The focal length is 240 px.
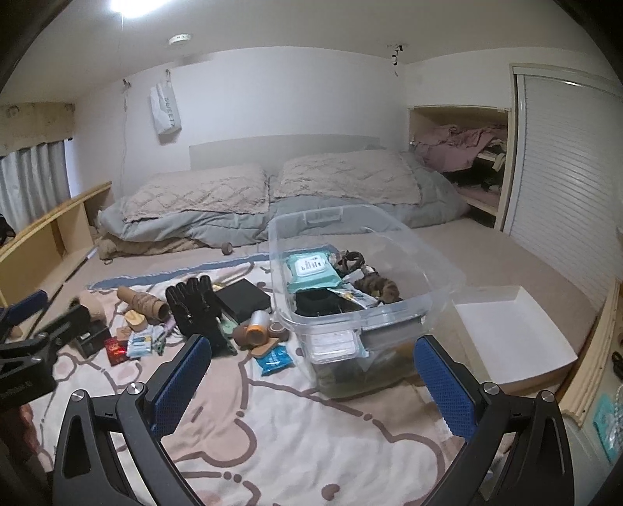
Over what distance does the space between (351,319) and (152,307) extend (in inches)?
18.61

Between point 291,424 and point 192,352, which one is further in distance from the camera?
point 291,424

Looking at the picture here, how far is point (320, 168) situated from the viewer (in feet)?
3.391

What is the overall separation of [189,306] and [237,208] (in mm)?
516

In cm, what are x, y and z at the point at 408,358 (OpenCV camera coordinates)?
(16.2, 15.4, 36.7)

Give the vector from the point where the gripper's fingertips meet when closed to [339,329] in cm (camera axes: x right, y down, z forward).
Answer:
(2.7, 3.1, 12.4)

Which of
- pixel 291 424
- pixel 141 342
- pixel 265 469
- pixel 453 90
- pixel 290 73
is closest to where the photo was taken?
pixel 265 469

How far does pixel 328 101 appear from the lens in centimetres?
116.1

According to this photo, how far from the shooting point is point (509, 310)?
0.486 meters

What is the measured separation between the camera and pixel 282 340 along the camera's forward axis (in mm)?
466

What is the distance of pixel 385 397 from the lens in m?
0.337

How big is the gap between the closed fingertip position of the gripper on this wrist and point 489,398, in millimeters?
94

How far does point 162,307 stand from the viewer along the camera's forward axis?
0.483 meters

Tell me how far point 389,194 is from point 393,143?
2.145 feet

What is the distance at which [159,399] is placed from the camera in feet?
0.197

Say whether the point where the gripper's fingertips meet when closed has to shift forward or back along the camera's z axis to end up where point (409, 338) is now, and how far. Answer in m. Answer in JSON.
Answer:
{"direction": "forward", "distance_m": 0.138}

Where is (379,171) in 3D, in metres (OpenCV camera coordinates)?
(0.314, -0.451, 1.038)

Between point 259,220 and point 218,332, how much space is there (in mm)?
569

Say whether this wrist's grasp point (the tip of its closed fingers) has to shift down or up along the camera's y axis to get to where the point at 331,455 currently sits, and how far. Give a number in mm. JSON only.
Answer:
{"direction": "down", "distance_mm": 224}

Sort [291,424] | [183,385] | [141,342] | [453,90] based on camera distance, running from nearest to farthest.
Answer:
[183,385] < [291,424] < [141,342] < [453,90]

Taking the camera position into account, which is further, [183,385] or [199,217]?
[199,217]

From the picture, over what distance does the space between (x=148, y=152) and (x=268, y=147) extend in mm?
714

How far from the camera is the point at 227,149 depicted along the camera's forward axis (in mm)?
1154

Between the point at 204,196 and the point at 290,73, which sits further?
the point at 290,73

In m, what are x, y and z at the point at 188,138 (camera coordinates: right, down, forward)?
(-0.690, -0.714, 1.061)

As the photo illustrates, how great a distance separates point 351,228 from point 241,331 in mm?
361

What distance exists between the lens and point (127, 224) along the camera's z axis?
0.782 metres
